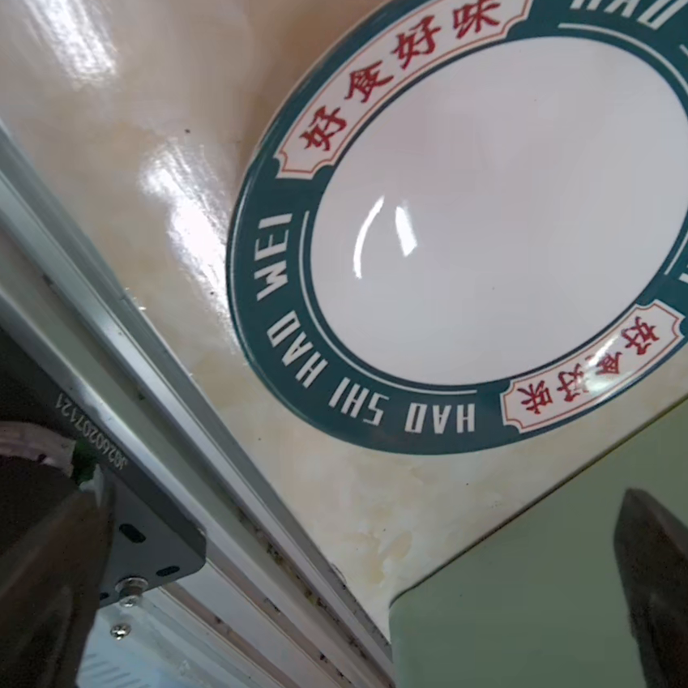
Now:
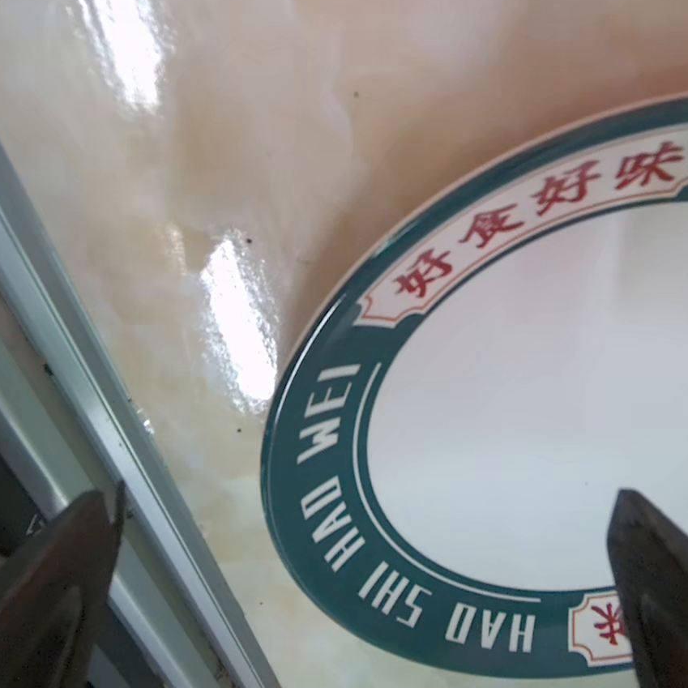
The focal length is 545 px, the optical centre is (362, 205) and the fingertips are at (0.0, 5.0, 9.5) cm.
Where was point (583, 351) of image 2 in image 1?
[467, 177]
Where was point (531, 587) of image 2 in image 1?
[467, 382]
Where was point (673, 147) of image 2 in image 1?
out of view
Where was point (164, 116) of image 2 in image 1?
[99, 37]
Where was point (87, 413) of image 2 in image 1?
[86, 311]
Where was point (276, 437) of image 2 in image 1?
[235, 282]
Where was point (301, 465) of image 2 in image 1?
[261, 302]
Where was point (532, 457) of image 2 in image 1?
[447, 273]
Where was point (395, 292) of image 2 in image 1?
[304, 147]
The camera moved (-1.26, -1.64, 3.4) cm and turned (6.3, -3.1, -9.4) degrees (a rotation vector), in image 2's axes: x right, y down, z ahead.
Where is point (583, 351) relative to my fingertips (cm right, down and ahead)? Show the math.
Match in image 1: (467, 177)
Lens distortion: small, but non-square pixels can throw off triangulation
Estimated depth ≈ 13.0 cm
Right of the camera ≈ 5.3 cm
Down from the camera ≈ 3.3 cm
Offset = (right, down, depth) - fingertips = (5.3, 3.3, 13.0) - (0.0, 5.0, 9.5) = (5.3, -1.7, 3.5) cm
Is that point where the fingertips would close? no
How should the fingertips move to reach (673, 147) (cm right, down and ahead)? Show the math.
Match in image 1: out of view, so can't triangulate
Estimated depth ≈ 9.6 cm
Right of the camera = (x - centre x) * depth / focal length = (673 - 362) * 9.6 / 545 = 5.5 cm
Down from the camera = (y - centre y) * depth / focal length = (147 - 205) * 9.6 / 545 = -1.0 cm
Offset = (right, down, depth) - fingertips = (5.5, -1.0, 9.6) - (0.0, 5.0, 9.5) = (5.5, -6.0, 0.1) cm
Is that point where the fingertips would close? no
